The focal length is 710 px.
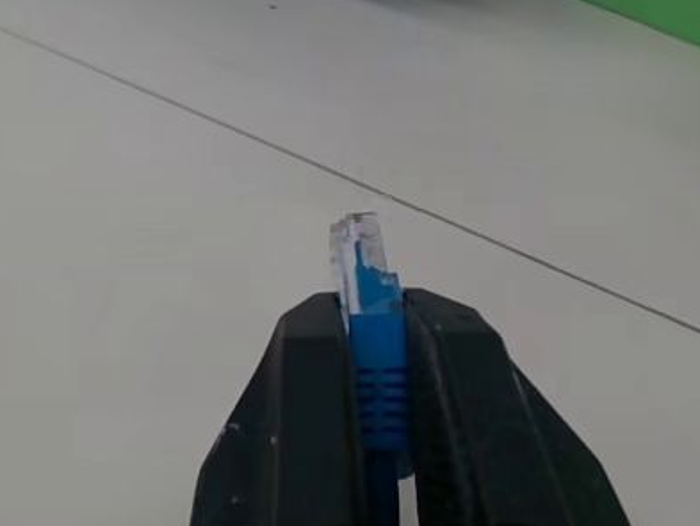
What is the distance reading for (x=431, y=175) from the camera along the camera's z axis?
0.708 feet

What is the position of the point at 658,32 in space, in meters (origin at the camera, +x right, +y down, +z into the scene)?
(0.141, -0.106, 0.330)

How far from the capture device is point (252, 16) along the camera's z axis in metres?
0.25

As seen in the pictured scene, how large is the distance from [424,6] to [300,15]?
5.9 cm

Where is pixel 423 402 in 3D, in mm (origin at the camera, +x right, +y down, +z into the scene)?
(8, 15, 78)

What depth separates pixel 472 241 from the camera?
0.661 ft

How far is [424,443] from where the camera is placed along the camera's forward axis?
7.8 cm

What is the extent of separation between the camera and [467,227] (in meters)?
0.20

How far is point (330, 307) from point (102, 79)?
15.7 centimetres

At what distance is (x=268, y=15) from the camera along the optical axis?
257 millimetres

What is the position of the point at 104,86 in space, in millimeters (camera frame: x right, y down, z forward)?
(-75, -54, 208)

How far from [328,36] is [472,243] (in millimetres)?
104

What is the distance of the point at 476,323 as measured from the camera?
0.266 ft

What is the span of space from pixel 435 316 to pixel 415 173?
13.6 centimetres

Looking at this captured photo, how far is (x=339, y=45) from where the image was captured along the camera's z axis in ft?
0.84

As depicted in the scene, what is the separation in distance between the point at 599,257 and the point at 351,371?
0.502ft

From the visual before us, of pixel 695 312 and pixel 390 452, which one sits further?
pixel 695 312

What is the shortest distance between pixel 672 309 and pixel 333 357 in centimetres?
15.7

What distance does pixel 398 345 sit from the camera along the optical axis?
87 millimetres

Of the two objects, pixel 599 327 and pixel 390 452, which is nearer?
pixel 390 452
